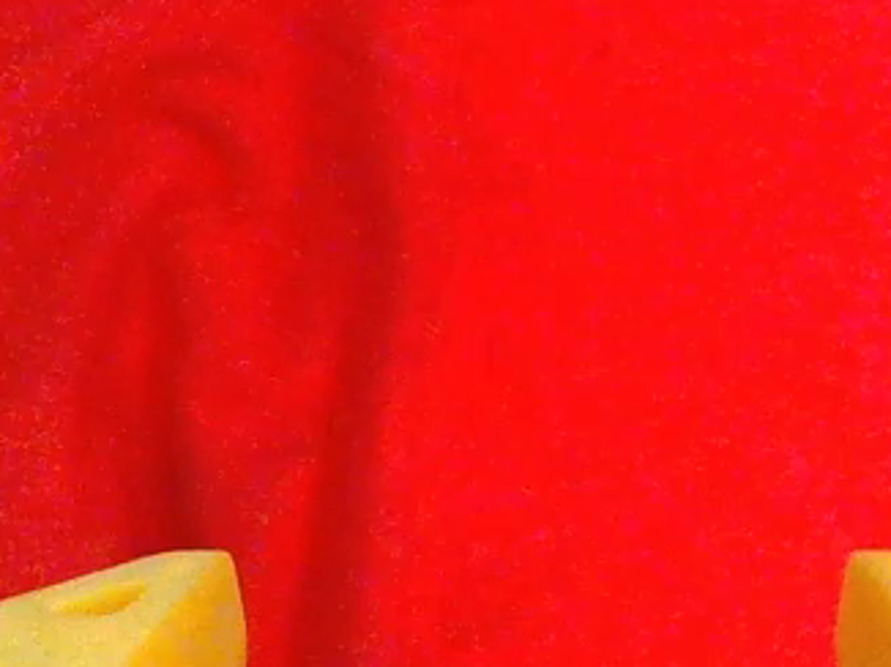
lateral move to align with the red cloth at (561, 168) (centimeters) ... 0.4 to the right
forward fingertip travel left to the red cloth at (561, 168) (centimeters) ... 10.7
